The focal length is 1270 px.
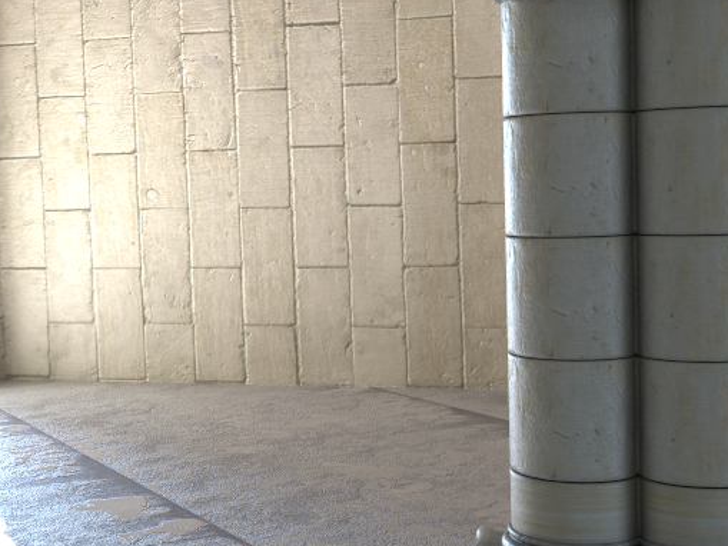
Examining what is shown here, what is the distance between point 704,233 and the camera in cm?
235

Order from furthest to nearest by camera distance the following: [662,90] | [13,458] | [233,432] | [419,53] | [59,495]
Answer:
[419,53] → [233,432] → [13,458] → [59,495] → [662,90]

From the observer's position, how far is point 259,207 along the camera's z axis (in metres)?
7.22

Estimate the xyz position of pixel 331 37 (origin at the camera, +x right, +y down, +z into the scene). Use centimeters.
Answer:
(-18, -131, 705)

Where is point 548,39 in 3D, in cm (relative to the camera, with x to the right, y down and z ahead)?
(34, -44, 239)

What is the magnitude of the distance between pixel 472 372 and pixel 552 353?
4614 millimetres

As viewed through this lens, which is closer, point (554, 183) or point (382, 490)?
point (554, 183)

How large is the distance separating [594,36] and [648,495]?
0.87 meters

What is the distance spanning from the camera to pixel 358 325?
281 inches

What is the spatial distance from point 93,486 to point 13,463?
23.9 inches

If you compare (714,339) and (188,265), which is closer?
(714,339)

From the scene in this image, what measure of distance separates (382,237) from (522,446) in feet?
15.1

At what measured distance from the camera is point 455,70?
6912 mm

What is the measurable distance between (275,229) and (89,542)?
3290 millimetres

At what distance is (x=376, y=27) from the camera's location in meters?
6.99

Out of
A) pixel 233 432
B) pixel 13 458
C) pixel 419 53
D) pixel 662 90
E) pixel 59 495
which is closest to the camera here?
pixel 662 90

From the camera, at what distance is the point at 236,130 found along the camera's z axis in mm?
7211

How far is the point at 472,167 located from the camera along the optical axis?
6936 millimetres

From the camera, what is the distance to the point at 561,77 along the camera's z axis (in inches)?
93.9

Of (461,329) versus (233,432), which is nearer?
(233,432)

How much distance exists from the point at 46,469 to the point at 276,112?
8.94ft

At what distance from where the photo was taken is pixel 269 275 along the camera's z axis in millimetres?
7234

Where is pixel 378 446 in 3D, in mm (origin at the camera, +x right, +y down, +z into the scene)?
(60, 759, 5573)
